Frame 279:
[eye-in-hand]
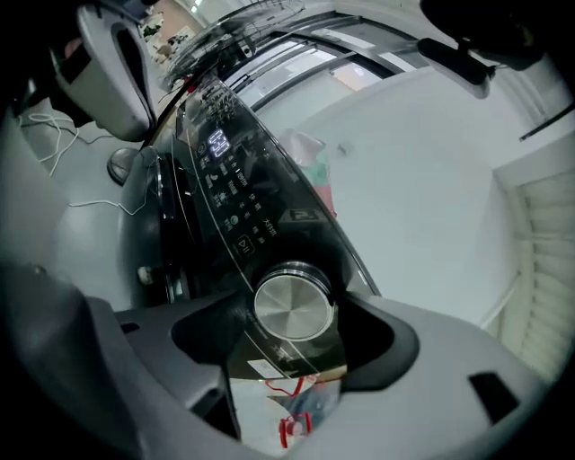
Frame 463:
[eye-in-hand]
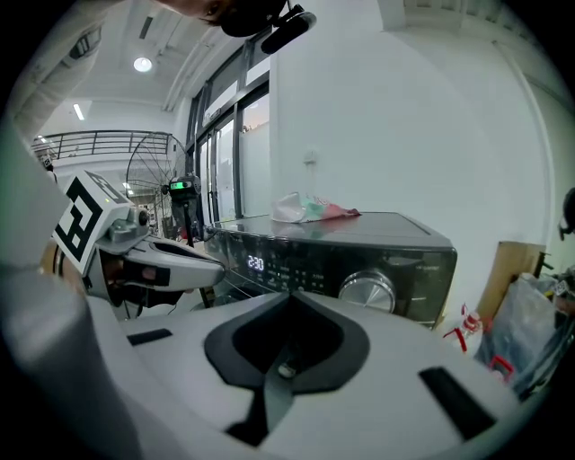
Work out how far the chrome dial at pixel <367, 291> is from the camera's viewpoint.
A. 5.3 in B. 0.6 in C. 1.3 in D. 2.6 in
A
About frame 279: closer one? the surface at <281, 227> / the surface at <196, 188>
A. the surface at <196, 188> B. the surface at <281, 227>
B
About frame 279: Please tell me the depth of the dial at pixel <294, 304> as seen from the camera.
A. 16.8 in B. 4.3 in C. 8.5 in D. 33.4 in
B
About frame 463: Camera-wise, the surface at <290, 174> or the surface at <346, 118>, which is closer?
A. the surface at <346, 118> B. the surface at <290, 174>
A
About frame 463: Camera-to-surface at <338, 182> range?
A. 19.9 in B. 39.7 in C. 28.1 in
B
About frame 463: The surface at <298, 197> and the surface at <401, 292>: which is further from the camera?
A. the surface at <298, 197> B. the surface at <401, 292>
A
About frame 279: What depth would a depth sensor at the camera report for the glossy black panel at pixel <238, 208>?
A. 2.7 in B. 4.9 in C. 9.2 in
B
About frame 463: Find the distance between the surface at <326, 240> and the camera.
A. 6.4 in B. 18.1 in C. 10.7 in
A
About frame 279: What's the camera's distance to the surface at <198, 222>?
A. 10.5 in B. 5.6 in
B
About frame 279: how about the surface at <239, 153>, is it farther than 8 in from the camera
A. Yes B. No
B
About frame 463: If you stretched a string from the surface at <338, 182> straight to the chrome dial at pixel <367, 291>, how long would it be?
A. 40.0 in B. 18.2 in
A
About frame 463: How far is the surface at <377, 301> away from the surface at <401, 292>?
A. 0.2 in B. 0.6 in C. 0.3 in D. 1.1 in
D
